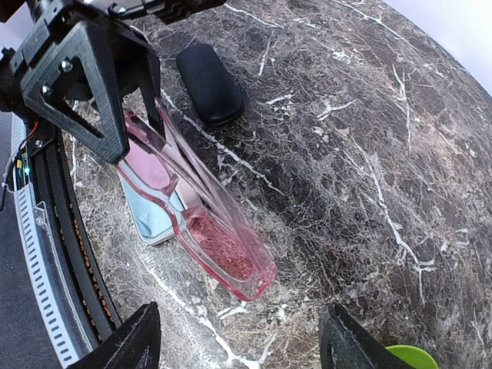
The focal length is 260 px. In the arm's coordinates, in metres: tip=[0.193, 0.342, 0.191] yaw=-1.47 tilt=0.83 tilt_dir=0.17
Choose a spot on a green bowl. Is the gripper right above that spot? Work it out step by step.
Green bowl: pixel (412, 355)
Spot straight below the gripper: (253, 297)
Offset right in the picture ≈ 0.175 m
Offset up in the picture ≈ -0.084 m
Picture right, in the arm's axes = (cos(yaw), sin(yaw)) = (cos(-1.47), sin(-1.47)) = (0.101, -0.995)
Picture up, in the arm's axes = (-sin(yaw), cos(yaw)) = (0.995, 0.101)
Move = offset right × picture right + offset up × picture up = 0.175 × (0.101, -0.995) + (-0.084) × (0.995, 0.101) = (-0.066, -0.183) m
Goal = tip + move = (0.193, 0.342) + (-0.066, -0.183) = (0.127, 0.159) m
Length of the move = √((-0.066)² + (-0.183)²) = 0.195 m
Lined up (within 0.02 m)? 0.195 ≥ 0.02, so no
